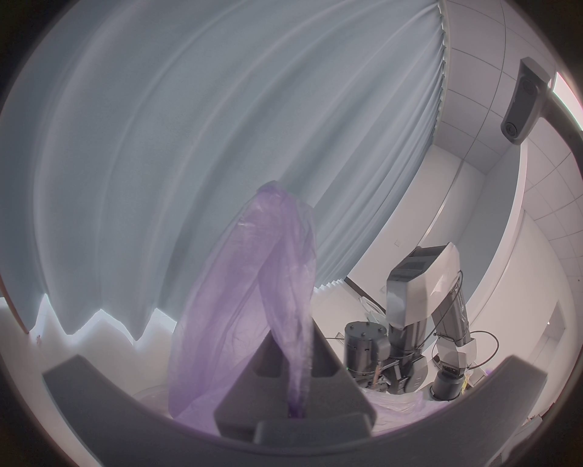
- I need to know: is pixel (272, 127) nearer the camera than pixel (371, 289) is? Yes or no?
- yes
- Distance between pixel (152, 274) and pixel (371, 289) please
Measure in centimetres. Tell me briefly.
- Estimated: 239.5 centimeters.
- From this vantage point, how far off is pixel (178, 161)? Measure in centimetres. Tell me briefly.
- Close to 16.8 centimeters.
- camera to pixel (362, 113) distance pls
Measure in centimetres. Answer in a sentence.
- It's about 41.9 centimeters away.
- Estimate how far from the lens pixel (380, 299) is. Measure in centimetres. Tell me briefly.
- 197.5 centimeters from the camera.
